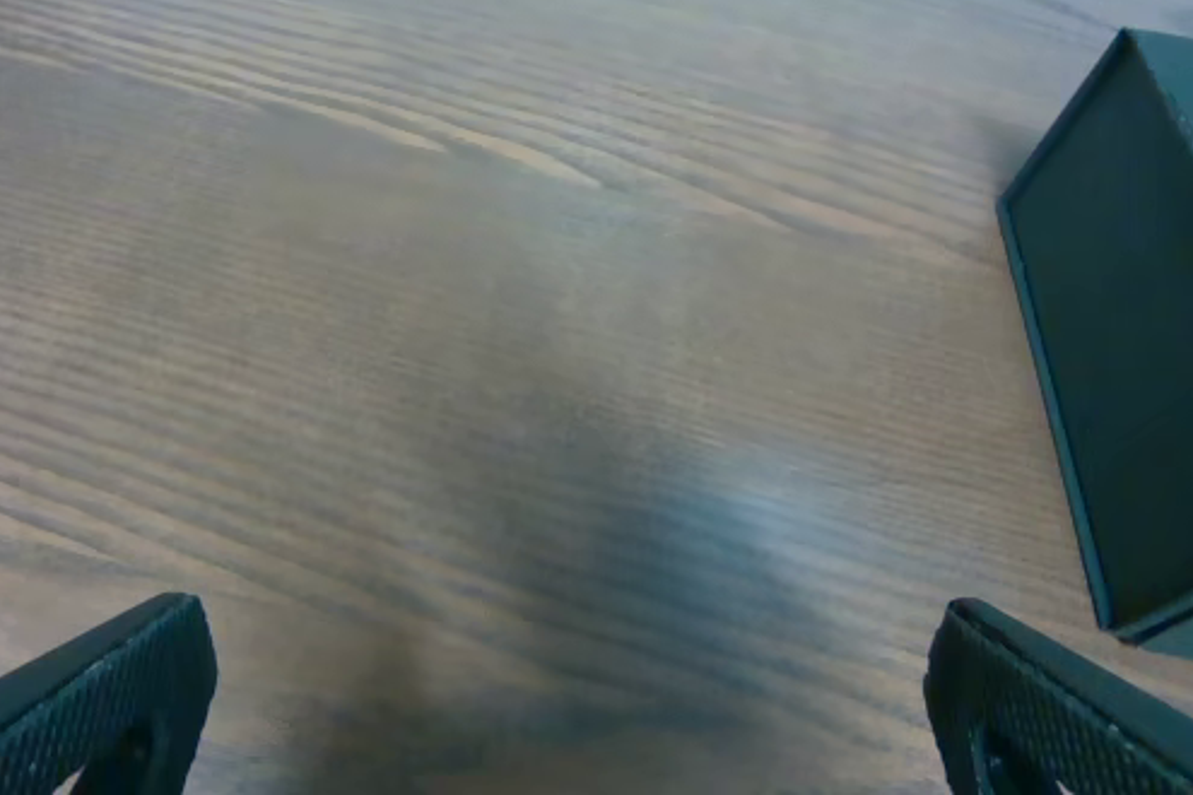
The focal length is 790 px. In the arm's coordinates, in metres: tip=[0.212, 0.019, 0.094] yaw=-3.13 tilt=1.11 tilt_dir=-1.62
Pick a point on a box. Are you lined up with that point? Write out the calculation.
Box: at (1167, 201)
Going straight down, the gripper lands at: (507, 785)
Gap right in the image ≈ 0.179 m
Gap up in the image ≈ 0.143 m
Image right, in the arm's axes = (cos(yaw), sin(yaw)) = (cos(-3.13), sin(-3.13)) = (-1.000, -0.012)
Image up, in the arm's axes = (-sin(yaw), cos(yaw)) = (0.012, -1.000)
Move = gap right × image right + gap up × image up = 0.179 × (-1.000, -0.012) + 0.143 × (0.012, -1.000) = (-0.177, -0.145) m
Goal = tip + move = (0.212, 0.019) + (-0.177, -0.145) = (0.035, -0.126) m
Length of the move = √((-0.177)² + (-0.145)²) = 0.229 m
Lined up (within 0.02 m)? 0.229 ≥ 0.02, so no
